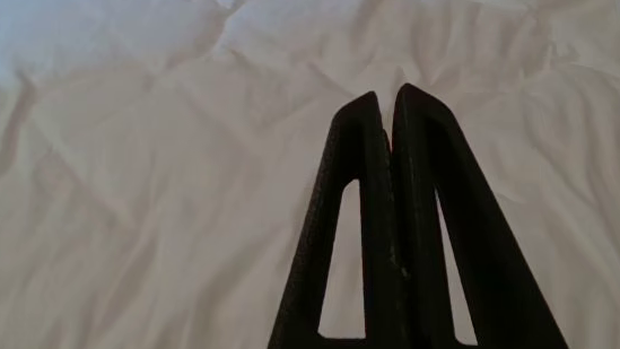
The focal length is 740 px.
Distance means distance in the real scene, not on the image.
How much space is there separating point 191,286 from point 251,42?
0.262 meters

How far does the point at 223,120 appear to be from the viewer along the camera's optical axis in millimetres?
577

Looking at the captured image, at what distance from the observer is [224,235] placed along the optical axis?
494mm

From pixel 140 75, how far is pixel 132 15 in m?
0.097

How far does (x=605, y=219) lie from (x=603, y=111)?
11.6 cm

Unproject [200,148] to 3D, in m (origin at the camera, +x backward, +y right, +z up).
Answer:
(-0.555, -0.082, 0.021)

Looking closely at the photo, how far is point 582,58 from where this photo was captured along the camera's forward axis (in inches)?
24.29

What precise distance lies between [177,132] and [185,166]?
39 mm

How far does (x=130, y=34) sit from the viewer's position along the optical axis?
2.190 ft

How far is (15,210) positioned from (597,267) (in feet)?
1.300

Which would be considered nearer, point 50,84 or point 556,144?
point 556,144

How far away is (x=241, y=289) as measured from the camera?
46.4cm

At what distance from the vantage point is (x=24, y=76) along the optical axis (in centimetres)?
62.4

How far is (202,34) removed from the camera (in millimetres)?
661

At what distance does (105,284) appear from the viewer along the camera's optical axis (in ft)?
1.555

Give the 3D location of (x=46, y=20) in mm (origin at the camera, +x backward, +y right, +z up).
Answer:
(-685, -246, 145)

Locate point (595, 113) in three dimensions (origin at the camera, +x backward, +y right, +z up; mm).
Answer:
(-567, 224, 48)

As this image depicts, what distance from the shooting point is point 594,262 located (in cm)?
46.9

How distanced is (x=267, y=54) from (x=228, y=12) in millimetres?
79
